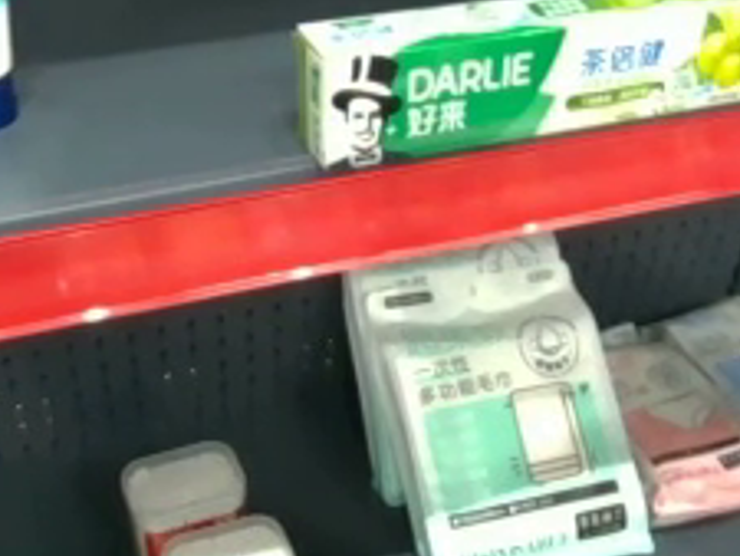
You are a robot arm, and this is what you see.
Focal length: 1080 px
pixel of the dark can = No dark can visible
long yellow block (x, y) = Long yellow block not found
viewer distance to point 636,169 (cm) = 52
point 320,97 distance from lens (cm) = 46
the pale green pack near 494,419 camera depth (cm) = 82
